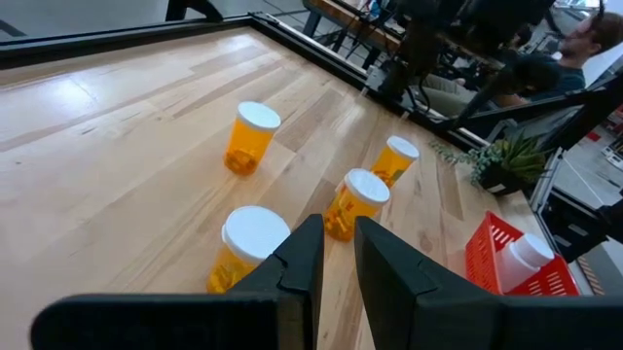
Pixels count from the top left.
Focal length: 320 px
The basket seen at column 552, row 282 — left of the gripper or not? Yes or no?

no

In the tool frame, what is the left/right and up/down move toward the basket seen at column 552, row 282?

right 0.269 m, down 0.184 m

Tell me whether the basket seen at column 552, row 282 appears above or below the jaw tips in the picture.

below

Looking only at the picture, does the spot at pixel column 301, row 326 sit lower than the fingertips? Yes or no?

yes

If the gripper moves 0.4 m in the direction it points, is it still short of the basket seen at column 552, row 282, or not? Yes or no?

no

